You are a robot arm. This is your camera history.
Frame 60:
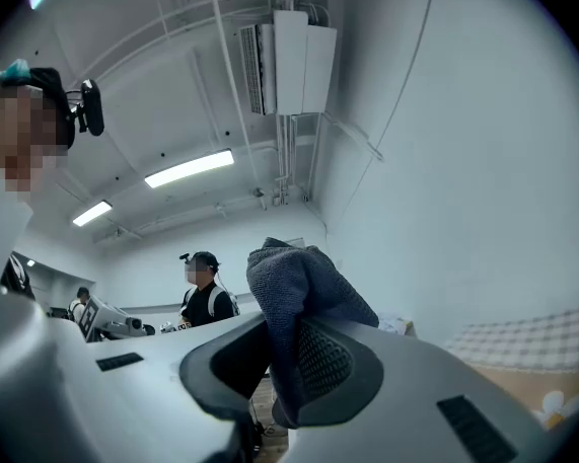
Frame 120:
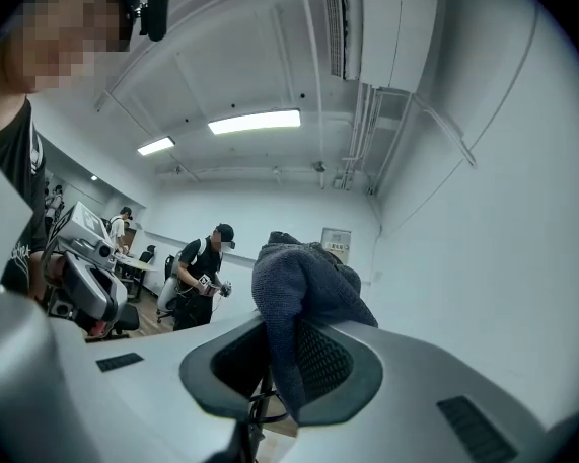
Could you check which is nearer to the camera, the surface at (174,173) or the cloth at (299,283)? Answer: the cloth at (299,283)
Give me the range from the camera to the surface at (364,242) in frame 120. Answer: 2.36 m
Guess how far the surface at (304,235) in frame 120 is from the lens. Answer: 2.60 m
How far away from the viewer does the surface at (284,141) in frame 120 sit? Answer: 2.33 m
